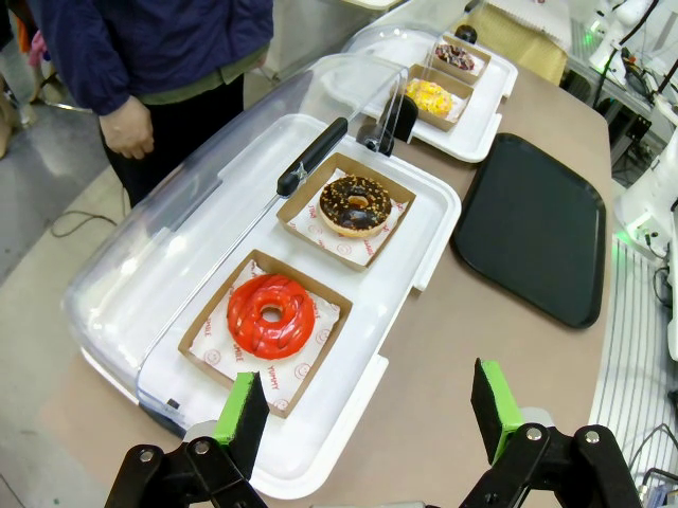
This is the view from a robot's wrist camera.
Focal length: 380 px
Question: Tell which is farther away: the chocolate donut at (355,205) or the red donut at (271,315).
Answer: The chocolate donut

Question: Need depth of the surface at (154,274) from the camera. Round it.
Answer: ~42 centimetres

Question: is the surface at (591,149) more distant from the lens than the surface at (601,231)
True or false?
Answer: True

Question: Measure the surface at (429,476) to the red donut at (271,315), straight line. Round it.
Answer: ~24 centimetres

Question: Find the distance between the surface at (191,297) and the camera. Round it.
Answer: ~42 centimetres

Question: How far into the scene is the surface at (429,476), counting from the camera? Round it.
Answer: ~36 centimetres

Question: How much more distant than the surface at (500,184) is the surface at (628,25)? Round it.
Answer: ~53 centimetres

